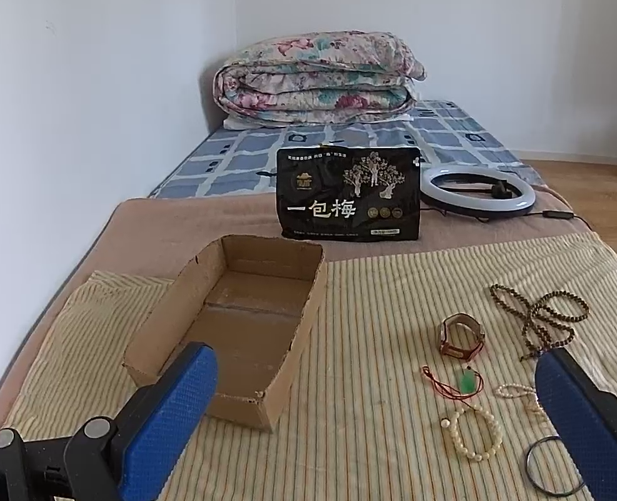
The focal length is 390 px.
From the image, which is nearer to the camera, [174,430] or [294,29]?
[174,430]

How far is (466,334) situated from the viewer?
429 mm

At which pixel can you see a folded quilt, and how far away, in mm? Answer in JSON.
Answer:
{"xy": [318, 79], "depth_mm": 1248}

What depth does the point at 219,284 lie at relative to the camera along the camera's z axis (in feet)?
1.802

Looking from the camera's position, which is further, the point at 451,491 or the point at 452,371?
the point at 452,371

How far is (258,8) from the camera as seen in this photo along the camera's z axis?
151.4 centimetres

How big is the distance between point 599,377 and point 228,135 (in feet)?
4.221

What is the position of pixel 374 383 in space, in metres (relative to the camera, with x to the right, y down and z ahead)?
(0.066, 0.142, 0.389)

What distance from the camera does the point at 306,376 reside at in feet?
1.340

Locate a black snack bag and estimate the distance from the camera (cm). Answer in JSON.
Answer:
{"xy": [349, 202], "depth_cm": 61.9}

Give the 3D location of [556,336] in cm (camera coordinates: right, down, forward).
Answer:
(30.5, 11.2, 40.0)

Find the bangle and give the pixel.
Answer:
[554, 470]

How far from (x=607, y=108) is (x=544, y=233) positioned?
173.0cm

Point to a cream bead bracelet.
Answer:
(474, 435)

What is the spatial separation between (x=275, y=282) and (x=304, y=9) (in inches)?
58.70

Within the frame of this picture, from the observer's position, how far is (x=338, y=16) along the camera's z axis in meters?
1.522

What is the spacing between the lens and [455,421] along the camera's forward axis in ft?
1.086

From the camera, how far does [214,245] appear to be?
0.544m

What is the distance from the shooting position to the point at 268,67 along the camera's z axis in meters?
1.212

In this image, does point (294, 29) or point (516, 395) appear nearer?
point (516, 395)

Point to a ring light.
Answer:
[477,188]

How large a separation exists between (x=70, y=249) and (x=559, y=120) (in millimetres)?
2171
